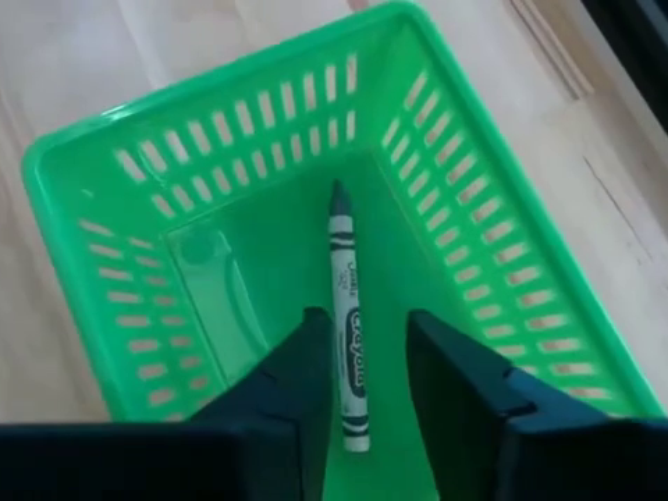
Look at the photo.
Suppose a fan blew on the green basket @ (x=512, y=301) from the side that faces away from the centre of the picture. Which way would it get pushed, left or right?
[A] right [B] left
=> B
Suppose the image were accidentally flipped top-to-bottom. On which side of centre would the green basket @ (x=512, y=301) then be, right or left?
[A] right [B] left
=> A
